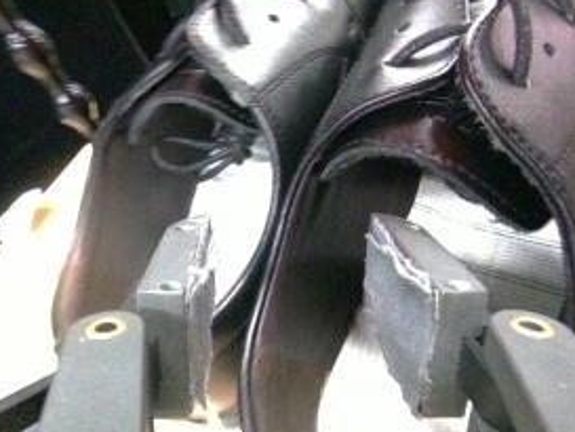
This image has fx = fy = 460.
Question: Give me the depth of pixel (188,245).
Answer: 0.089 m.

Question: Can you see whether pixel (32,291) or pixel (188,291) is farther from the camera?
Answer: Pixel (32,291).

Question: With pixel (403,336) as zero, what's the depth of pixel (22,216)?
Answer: 0.342 m.

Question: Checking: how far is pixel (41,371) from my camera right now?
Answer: 0.361 m.

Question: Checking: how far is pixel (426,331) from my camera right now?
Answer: 0.074 m.

